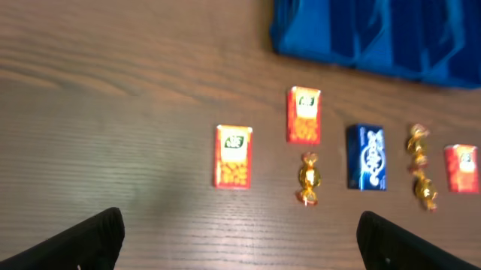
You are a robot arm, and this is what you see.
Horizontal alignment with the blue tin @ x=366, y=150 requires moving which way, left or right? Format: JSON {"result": "right"}
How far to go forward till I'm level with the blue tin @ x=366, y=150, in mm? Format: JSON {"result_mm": 178}
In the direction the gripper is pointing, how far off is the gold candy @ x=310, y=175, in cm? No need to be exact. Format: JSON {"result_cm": 15}
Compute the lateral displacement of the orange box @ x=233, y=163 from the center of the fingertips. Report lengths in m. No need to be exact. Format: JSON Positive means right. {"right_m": -0.01}
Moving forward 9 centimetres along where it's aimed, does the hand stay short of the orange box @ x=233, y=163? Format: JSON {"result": true}
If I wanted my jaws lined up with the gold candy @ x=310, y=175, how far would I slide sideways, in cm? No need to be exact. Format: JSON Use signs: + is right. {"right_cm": 7}
